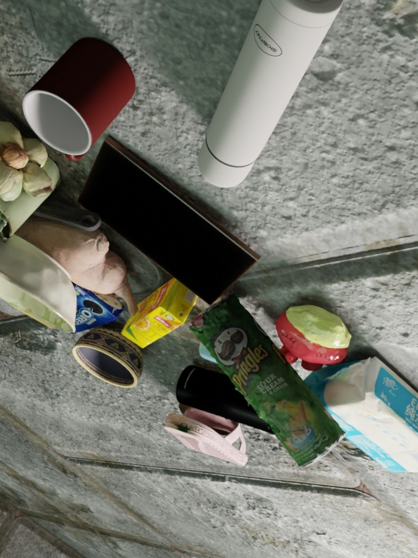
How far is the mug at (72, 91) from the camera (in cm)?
67.8
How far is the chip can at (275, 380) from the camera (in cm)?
85.9
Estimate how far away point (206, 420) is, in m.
1.156
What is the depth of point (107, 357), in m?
1.081
